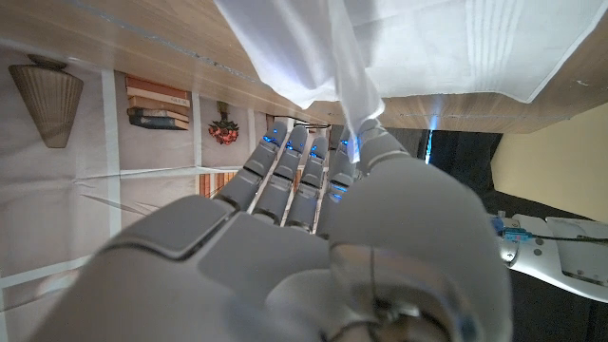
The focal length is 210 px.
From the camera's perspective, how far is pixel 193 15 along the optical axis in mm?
188

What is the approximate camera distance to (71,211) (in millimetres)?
388

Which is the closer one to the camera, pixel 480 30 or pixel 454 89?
pixel 480 30

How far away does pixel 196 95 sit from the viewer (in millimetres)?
544

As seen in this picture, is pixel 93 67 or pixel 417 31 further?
pixel 93 67

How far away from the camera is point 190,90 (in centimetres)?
51.2

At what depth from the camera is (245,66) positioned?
1.000 feet

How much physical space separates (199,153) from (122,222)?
0.215 meters

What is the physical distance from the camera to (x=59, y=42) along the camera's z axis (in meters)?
0.301

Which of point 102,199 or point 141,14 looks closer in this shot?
point 141,14

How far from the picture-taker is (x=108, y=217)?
43.0 cm

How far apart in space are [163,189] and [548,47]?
64.2 centimetres

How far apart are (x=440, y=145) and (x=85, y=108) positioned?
1852 millimetres

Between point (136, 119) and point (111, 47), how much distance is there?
0.182 metres

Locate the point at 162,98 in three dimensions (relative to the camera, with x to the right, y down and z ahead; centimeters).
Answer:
(-32.8, -16.8, 47.9)

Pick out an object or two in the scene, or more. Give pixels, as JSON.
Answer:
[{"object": "cloth", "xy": [343, 77]}]

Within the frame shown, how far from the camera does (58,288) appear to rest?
1.284ft

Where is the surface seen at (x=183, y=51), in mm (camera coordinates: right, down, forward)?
(-161, -152, 275)
